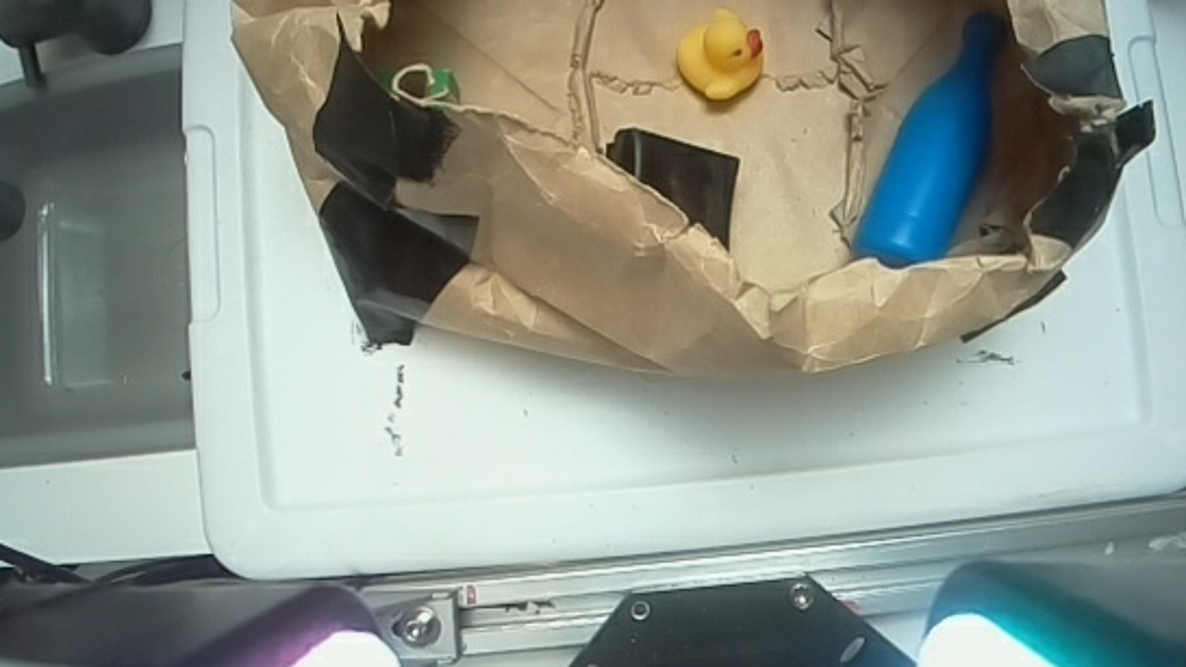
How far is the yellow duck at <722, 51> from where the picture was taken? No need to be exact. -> 27 centimeters
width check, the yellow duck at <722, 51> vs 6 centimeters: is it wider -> no
